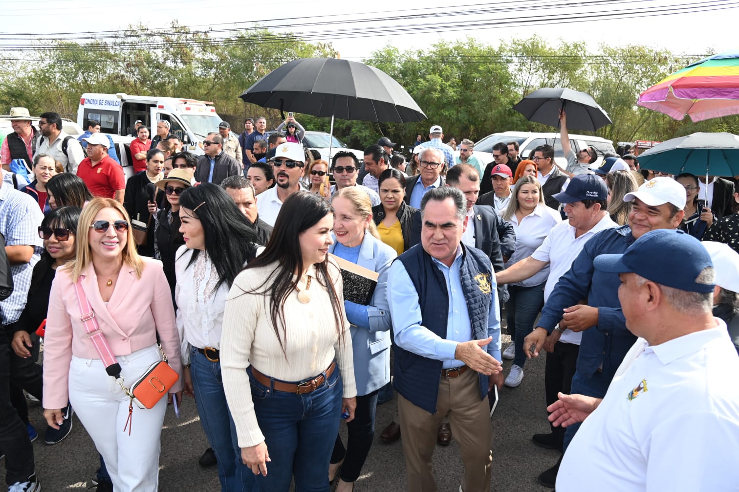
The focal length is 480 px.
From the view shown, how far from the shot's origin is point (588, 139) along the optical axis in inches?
623

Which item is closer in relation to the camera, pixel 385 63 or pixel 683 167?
pixel 683 167

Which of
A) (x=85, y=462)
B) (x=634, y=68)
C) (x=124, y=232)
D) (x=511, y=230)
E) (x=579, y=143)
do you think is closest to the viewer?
(x=124, y=232)

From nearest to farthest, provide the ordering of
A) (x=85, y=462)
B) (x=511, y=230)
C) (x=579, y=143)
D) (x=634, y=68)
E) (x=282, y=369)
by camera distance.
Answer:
(x=282, y=369), (x=85, y=462), (x=511, y=230), (x=579, y=143), (x=634, y=68)

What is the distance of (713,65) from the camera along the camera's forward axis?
3.49 m

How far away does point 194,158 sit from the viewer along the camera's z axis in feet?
18.4

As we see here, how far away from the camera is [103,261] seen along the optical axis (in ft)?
8.98

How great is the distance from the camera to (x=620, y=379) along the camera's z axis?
5.50 feet

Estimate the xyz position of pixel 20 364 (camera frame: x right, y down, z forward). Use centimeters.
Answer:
(-250, 85, 342)

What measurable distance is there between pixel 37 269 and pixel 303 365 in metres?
2.45

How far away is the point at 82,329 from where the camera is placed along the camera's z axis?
258 cm

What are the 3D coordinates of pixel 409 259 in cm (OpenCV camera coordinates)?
(22, 7, 263)

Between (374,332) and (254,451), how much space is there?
103 centimetres

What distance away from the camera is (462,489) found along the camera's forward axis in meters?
2.88

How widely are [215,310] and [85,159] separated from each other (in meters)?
5.22

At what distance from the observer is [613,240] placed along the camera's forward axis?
290cm

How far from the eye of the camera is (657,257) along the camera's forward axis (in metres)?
1.51

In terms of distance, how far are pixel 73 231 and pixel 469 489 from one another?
3.10 metres

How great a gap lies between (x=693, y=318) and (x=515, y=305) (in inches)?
129

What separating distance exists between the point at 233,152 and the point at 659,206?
31.6 ft

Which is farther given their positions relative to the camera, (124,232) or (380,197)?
(380,197)

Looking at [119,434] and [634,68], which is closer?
[119,434]

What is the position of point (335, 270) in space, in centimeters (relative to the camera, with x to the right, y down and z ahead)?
(-19, 13, 258)
